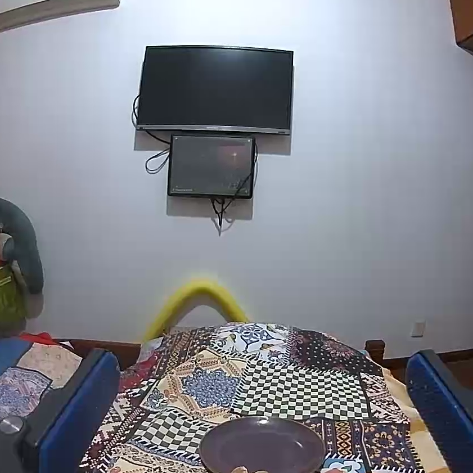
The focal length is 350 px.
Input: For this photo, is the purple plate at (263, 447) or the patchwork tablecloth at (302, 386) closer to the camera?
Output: purple plate
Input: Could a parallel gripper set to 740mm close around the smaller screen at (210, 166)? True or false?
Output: true
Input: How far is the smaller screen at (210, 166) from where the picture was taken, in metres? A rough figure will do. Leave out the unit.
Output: 1.53
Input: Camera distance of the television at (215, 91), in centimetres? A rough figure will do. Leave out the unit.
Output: 148
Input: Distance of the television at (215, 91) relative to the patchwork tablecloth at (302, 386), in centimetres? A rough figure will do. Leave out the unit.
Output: 133
